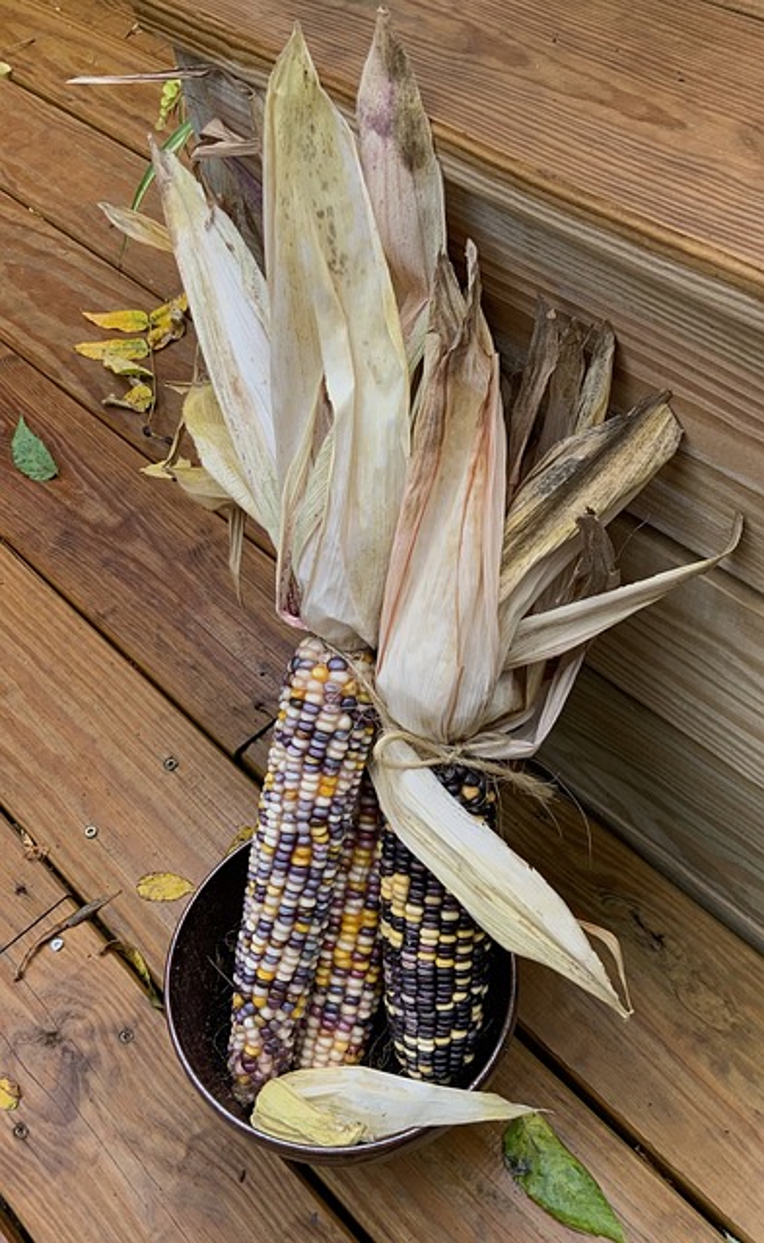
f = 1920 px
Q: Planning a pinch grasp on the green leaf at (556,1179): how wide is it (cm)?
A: 2.4 centimeters.
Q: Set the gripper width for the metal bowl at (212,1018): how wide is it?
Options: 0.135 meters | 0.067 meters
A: 0.135 meters
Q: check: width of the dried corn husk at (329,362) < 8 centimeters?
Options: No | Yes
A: Yes
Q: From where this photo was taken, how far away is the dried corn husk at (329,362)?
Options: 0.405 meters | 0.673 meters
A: 0.673 meters
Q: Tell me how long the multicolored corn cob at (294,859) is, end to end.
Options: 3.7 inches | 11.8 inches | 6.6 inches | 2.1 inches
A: 6.6 inches
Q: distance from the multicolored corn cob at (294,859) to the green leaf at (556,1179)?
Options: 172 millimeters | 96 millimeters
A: 172 millimeters
